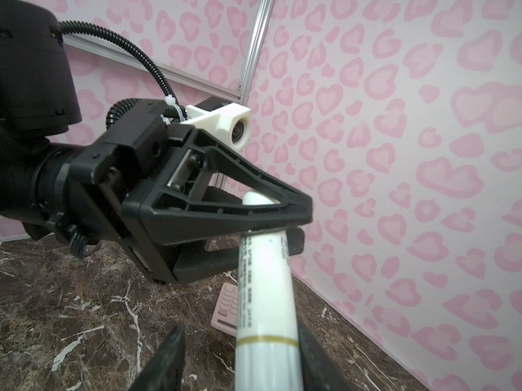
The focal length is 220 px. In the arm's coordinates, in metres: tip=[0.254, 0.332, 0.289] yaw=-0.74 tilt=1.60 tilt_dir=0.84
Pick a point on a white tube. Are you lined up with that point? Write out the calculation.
White tube: pixel (265, 287)
Spot straight below the gripper: (235, 321)
Error right in the image ≈ 0.008 m
Error up in the image ≈ 0.003 m
Image right, in the arm's axes = (cos(yaw), sin(yaw)) = (cos(-0.74), sin(-0.74)) = (0.738, -0.674)
Image up, in the arm's axes = (-sin(yaw), cos(yaw)) = (0.674, 0.738)
Move = error right × image right + error up × image up = 0.008 × (0.738, -0.674) + 0.003 × (0.674, 0.738) = (0.008, -0.003) m
New position = tip + move = (0.254, 0.332) + (0.008, -0.003) = (0.262, 0.329) m
Distance to move = √(0.008² + (-0.003)²) = 0.009 m
Lined up (within 0.02 m)? 0.009 < 0.02, so yes
